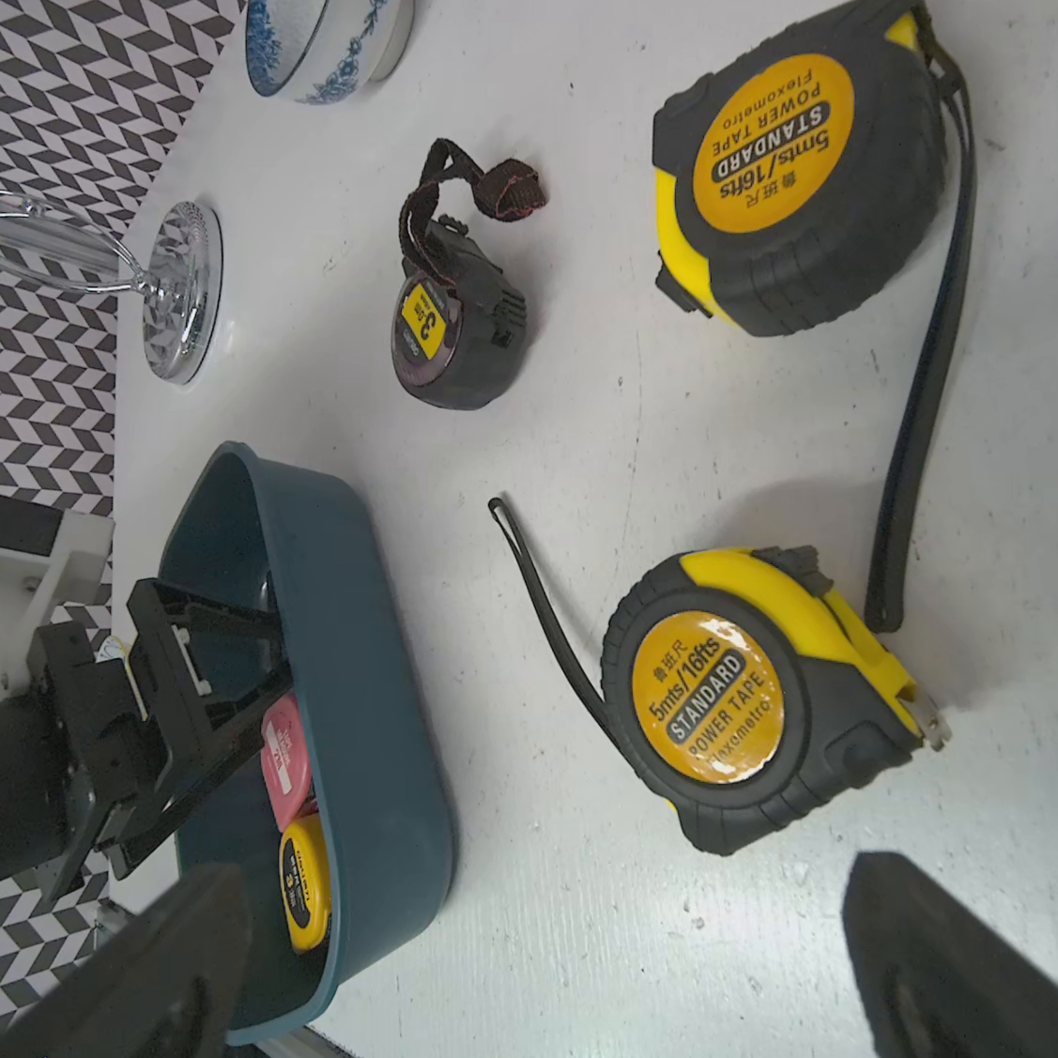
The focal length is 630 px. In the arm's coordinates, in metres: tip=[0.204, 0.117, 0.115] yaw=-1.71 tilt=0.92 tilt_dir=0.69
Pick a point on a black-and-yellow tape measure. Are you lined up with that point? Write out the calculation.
Black-and-yellow tape measure: pixel (727, 702)
Where the gripper would land if lowered vertically: (742, 781)
Error right in the image ≈ -0.002 m
Error up in the image ≈ 0.017 m
Image right, in the arm's axes = (cos(yaw), sin(yaw)) = (cos(-1.71), sin(-1.71)) = (-0.139, -0.990)
Image up, in the arm's axes = (-sin(yaw), cos(yaw)) = (0.990, -0.139)
Move = error right × image right + error up × image up = -0.002 × (-0.139, -0.990) + 0.017 × (0.990, -0.139) = (0.017, 0.000) m
Goal = tip + move = (0.204, 0.117) + (0.017, 0.000) = (0.221, 0.117) m
Distance to move = √(0.017² + 0.000²) = 0.017 m
Lined up (within 0.02 m)? 0.017 < 0.02, so yes
